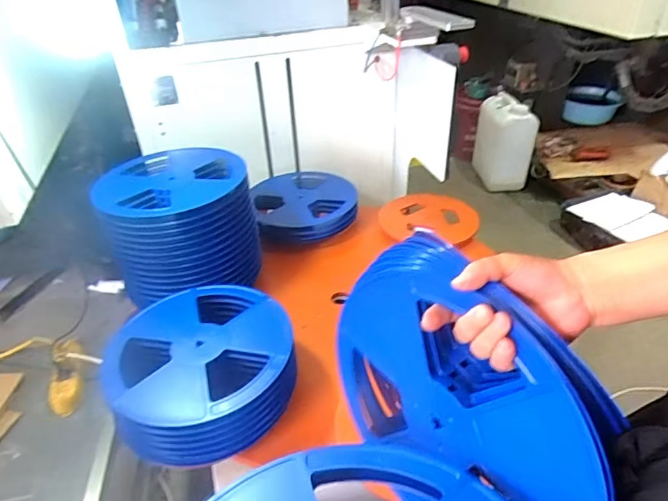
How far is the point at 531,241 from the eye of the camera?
2.177 m

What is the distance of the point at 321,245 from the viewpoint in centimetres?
126.9

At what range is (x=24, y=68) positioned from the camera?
1.214 meters

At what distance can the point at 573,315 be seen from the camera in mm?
387

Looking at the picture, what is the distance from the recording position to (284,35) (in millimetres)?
1295

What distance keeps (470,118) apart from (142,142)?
1924mm

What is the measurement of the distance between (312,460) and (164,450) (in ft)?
1.229

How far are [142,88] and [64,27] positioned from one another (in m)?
0.220

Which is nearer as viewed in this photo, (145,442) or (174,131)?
(145,442)

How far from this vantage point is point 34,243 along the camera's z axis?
6.251ft

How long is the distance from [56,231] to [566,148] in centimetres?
242.0

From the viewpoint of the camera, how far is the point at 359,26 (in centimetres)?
135.1

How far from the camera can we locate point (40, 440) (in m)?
0.908

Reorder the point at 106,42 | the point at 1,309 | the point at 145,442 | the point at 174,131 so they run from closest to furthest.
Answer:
the point at 145,442
the point at 106,42
the point at 174,131
the point at 1,309

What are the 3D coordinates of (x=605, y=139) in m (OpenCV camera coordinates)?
(1.438, -0.589, 2.505)

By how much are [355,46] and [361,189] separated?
482mm

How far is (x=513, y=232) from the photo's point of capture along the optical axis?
2.197m

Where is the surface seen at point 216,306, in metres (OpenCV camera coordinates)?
(-0.236, 0.113, 0.949)

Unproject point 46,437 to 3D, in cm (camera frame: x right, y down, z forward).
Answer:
(-55.9, 36.3, 91.7)

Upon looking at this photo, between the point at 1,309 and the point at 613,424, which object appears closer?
the point at 613,424

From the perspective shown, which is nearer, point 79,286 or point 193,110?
point 193,110

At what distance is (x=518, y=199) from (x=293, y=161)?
1.405 meters

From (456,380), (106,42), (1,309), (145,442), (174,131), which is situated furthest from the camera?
(1,309)
